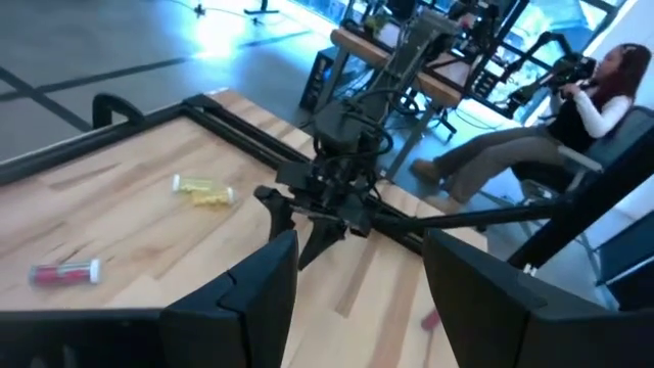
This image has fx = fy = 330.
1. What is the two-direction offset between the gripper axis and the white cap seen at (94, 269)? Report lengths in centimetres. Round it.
left 29 centimetres, down 17 centimetres
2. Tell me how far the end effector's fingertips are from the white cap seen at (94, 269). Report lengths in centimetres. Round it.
41 centimetres
